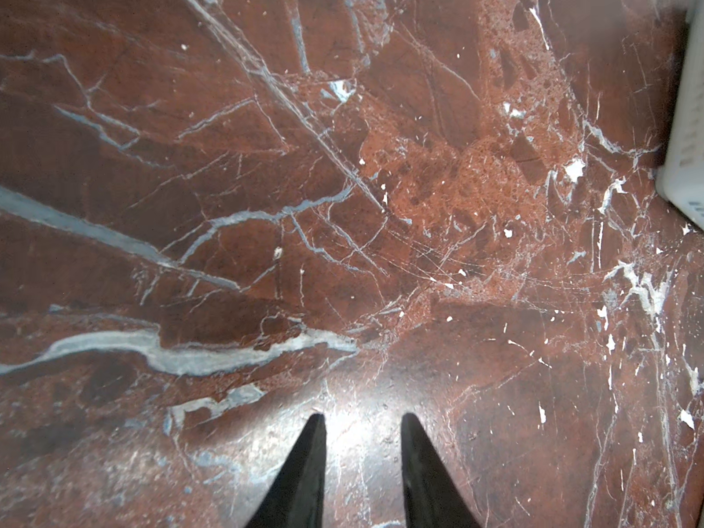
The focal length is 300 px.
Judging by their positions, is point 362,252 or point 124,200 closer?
point 124,200

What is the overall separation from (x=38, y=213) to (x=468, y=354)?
19.6 centimetres

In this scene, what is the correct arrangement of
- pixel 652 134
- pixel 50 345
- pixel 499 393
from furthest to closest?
pixel 652 134, pixel 499 393, pixel 50 345

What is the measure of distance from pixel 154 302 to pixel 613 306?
0.290 metres

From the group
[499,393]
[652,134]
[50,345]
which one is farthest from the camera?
[652,134]

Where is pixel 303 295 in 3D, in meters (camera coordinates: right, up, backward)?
(-0.022, -0.013, -0.136)

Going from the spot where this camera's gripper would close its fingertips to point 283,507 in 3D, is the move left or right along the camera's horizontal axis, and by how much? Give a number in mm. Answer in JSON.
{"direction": "left", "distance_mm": 17}

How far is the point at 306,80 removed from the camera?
5.39 inches

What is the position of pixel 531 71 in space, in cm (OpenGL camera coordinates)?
(11.7, 11.7, -18.8)

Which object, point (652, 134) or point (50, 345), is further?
point (652, 134)

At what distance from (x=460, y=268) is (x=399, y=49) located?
0.114 m

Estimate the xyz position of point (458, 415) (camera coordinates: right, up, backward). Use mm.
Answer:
(60, -80, -165)

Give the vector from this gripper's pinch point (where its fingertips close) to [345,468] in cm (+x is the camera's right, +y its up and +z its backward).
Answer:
(-0.6, -4.0, -4.7)

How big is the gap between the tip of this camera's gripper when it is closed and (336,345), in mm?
50

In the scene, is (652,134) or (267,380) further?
(652,134)

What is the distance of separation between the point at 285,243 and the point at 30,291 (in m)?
0.086

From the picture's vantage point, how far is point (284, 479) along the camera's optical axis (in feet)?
0.228

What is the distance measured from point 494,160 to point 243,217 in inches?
5.77

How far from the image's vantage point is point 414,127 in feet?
0.515

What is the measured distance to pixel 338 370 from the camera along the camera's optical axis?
5.56 inches

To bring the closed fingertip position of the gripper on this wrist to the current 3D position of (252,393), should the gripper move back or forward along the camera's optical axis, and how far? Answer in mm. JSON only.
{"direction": "forward", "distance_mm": 34}

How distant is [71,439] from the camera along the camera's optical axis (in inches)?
4.24

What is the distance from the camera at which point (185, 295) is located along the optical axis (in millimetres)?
120

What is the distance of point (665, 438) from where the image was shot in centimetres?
24.0

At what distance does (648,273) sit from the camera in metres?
0.233

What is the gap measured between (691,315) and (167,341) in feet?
1.326

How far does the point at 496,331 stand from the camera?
0.175 metres
